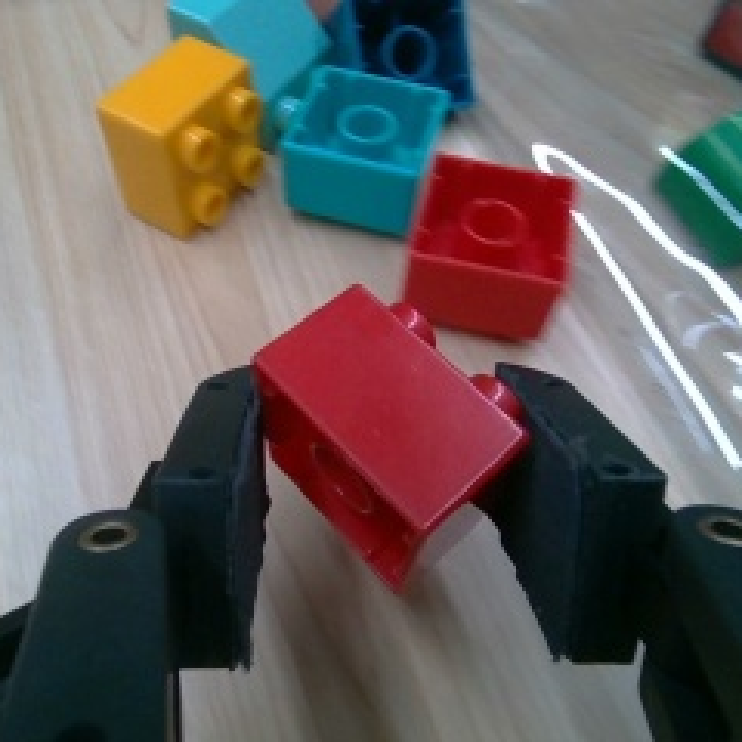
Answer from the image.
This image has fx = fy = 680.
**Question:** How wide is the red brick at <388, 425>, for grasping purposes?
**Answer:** roughly 0.032 m

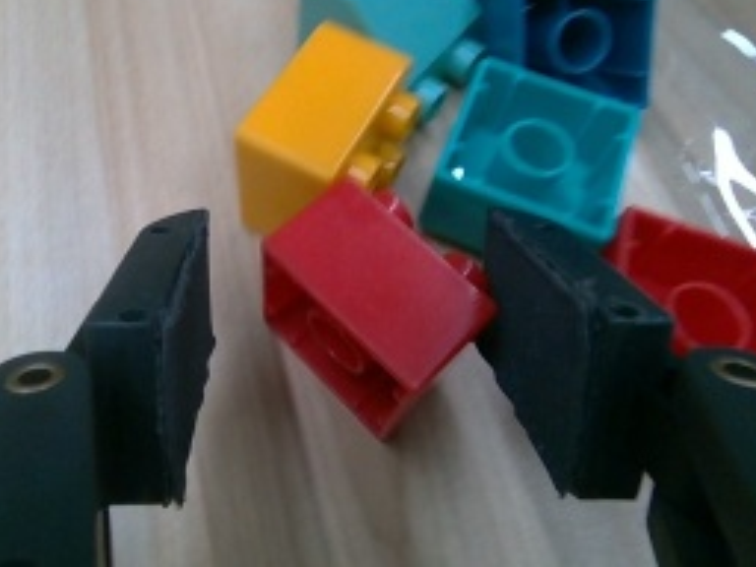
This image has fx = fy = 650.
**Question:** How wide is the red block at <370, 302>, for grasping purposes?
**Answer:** roughly 0.026 m

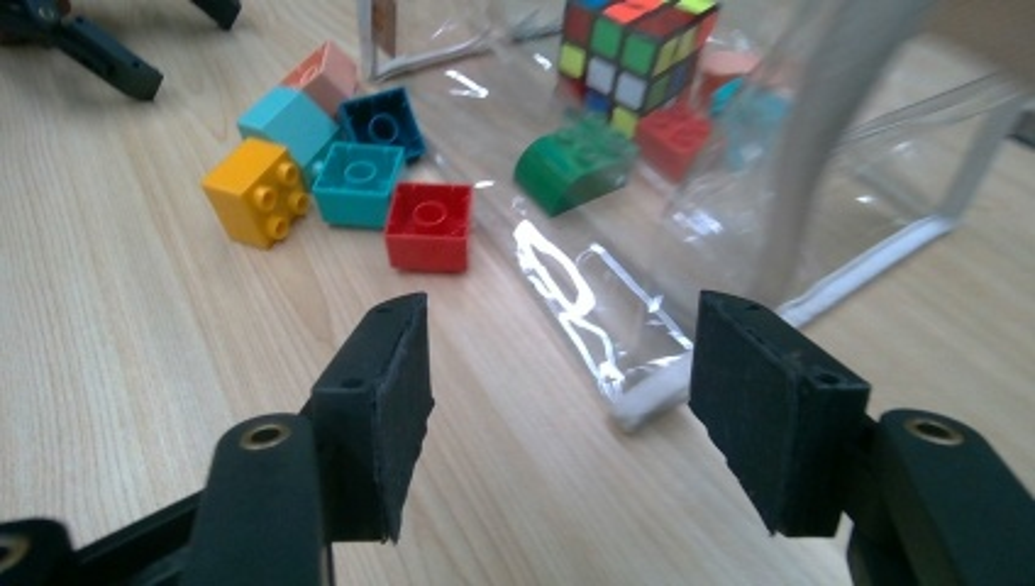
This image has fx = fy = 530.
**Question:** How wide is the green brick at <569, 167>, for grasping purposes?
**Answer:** roughly 0.036 m

